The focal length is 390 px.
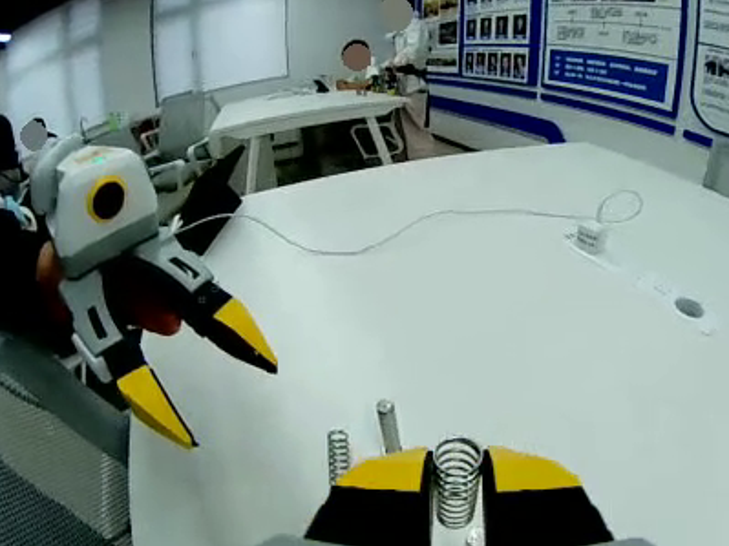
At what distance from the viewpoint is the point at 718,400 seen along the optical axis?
217 millimetres

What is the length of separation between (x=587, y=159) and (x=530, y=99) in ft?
7.226

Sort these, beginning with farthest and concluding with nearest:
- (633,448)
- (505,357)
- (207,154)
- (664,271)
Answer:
(207,154)
(664,271)
(505,357)
(633,448)

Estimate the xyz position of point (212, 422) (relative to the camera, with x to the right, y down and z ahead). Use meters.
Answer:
(-0.137, 0.125, 0.296)

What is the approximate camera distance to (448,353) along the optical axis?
34.0 centimetres

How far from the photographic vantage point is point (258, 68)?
12.821ft

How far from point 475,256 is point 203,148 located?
242.4cm

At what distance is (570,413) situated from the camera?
0.842ft

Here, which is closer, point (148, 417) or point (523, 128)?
point (148, 417)

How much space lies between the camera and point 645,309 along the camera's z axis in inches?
13.50

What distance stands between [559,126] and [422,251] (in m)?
2.578

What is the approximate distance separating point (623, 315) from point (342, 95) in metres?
2.666

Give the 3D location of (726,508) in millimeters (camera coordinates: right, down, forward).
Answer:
(238, 176, 139)

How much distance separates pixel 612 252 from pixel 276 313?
44.6cm

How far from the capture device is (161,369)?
0.357 meters

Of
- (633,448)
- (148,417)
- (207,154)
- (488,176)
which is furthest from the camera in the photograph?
(207,154)

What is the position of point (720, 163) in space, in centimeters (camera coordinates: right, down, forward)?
(87.2, -28.8, 62.6)

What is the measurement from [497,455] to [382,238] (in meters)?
0.464

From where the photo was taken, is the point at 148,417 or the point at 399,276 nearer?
the point at 148,417

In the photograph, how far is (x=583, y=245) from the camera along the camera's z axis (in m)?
0.455

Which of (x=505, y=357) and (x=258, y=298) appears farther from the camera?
(x=258, y=298)

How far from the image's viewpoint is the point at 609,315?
347mm

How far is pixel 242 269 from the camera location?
517 mm
